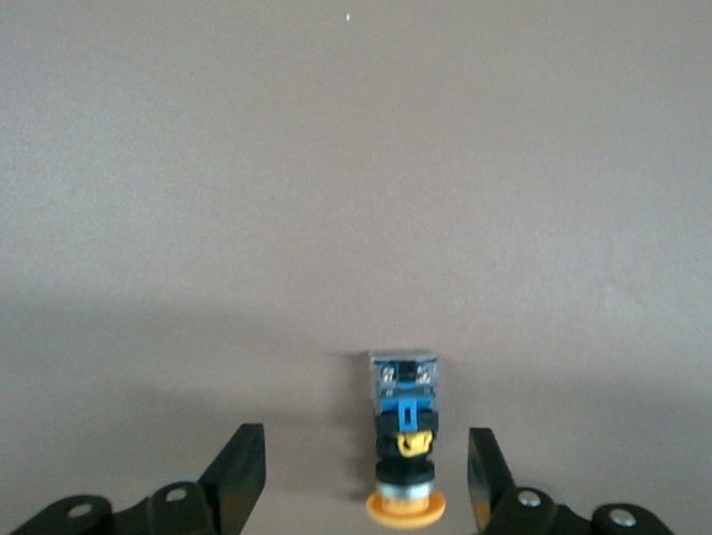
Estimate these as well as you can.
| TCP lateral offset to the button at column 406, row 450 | 0.015 meters to the right |
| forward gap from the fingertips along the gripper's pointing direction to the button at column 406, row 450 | 0.047 meters |
